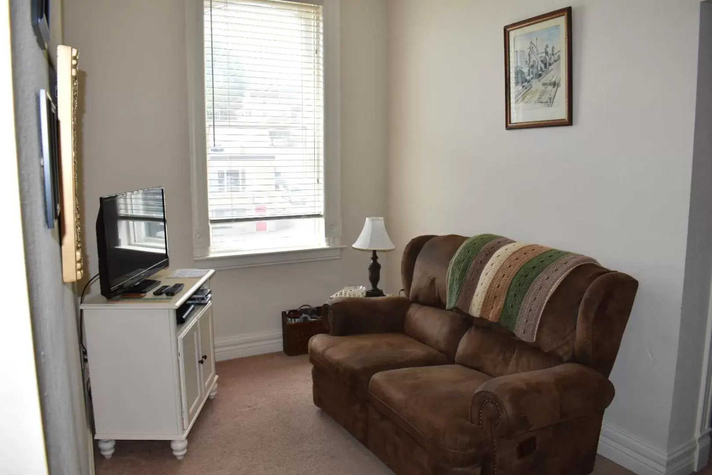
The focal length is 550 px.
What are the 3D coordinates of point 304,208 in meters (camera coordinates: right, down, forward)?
(-0.39, -0.22, 4.18)

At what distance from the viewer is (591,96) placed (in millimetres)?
2646

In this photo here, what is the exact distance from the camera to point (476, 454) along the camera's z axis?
2.06 m

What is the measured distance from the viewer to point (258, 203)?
3.98 meters

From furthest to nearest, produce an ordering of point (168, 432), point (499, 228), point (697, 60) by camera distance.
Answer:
point (499, 228), point (168, 432), point (697, 60)

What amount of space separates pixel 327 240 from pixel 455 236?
1339mm

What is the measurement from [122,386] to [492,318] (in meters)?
1.82

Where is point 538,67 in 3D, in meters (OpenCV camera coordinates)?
(0.96, -0.90, 2.89)

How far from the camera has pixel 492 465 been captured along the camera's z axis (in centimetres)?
208

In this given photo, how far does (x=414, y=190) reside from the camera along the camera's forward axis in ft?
13.5

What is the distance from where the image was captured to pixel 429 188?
12.9 feet

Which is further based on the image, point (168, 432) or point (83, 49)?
point (83, 49)

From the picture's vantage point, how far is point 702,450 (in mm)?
2557

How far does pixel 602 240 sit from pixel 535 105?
0.81 metres

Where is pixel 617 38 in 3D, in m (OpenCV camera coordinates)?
(1.19, -0.91, 2.51)

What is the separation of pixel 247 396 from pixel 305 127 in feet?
6.44

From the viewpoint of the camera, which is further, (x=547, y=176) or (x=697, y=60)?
(x=547, y=176)

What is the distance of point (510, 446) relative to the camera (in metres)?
2.08

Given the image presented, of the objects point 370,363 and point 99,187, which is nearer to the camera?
point 370,363

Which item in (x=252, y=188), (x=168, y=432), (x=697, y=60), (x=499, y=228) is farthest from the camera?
(x=252, y=188)

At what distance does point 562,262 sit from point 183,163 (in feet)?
8.21

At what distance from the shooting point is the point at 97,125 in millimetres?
3430

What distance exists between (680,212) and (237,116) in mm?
2773
